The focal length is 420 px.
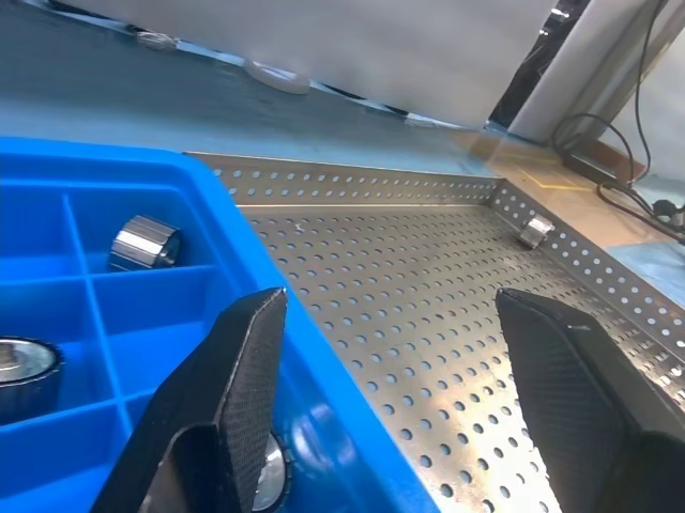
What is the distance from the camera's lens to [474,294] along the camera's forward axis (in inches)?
13.42

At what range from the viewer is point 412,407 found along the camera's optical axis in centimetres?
21.8

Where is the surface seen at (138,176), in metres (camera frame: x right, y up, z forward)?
(-0.099, 0.040, 0.203)

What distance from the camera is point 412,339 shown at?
0.262m

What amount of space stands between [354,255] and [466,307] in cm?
9.2

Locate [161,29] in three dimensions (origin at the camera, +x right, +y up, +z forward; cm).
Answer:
(-22.1, 27.9, 50.5)

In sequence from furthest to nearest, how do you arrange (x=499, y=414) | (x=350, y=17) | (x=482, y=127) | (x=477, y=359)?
(x=482, y=127), (x=350, y=17), (x=477, y=359), (x=499, y=414)

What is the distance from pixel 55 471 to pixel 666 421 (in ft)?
0.512

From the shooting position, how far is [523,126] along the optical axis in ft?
3.141

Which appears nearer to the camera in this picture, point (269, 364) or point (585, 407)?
point (585, 407)

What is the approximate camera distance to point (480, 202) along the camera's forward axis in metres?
0.522

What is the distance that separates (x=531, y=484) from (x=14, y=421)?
0.219 metres

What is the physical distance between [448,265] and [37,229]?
28.9 centimetres

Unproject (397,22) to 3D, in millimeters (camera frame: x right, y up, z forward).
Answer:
(80, 349, 617)

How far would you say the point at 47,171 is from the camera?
7.05 inches

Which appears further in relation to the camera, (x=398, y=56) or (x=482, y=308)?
(x=398, y=56)

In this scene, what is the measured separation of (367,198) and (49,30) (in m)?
0.368

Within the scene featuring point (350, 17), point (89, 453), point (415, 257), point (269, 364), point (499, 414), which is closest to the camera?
point (269, 364)

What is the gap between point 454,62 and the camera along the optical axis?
27.78 inches

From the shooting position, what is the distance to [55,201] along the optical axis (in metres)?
0.182

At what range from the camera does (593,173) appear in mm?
908
